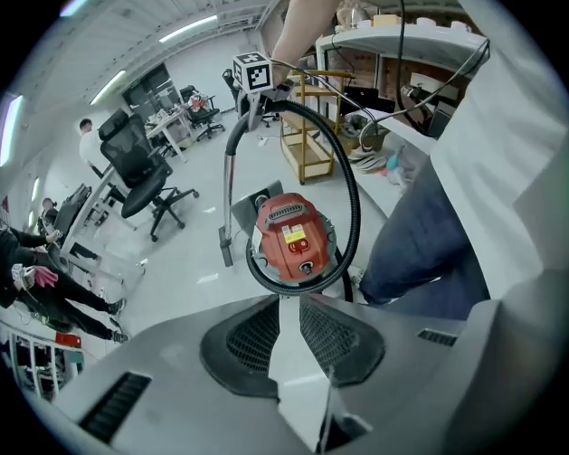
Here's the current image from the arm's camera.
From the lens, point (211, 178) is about 146.6 cm away.
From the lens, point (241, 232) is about 98.2 cm away.
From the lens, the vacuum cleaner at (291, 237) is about 40.6 cm away.
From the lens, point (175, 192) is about 131.4 cm away.
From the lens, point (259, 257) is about 47.4 cm away.
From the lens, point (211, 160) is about 174.6 cm away.
